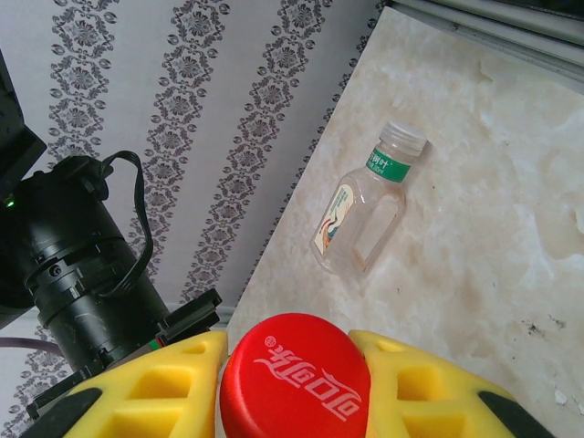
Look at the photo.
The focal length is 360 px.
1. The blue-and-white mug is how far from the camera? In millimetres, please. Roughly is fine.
Not in view
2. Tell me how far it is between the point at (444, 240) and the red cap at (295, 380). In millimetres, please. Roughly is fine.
276 mm
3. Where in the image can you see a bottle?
(365, 214)
